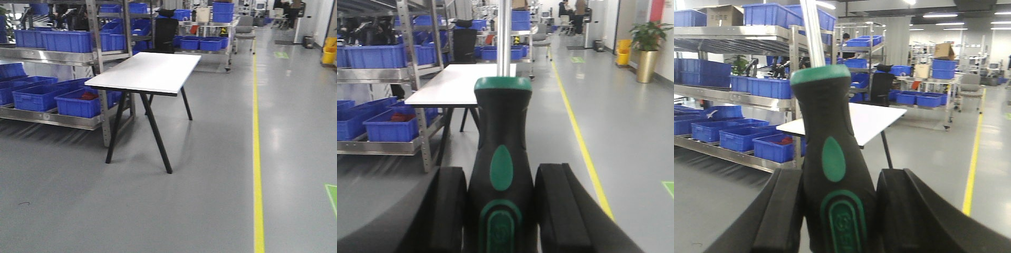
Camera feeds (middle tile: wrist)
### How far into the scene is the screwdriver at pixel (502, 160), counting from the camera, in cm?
10.4

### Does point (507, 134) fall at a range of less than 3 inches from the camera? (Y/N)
N

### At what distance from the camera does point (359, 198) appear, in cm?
185.4

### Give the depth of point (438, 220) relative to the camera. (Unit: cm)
8.4

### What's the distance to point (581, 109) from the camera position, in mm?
3251

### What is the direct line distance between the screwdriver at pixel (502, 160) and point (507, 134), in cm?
1.1

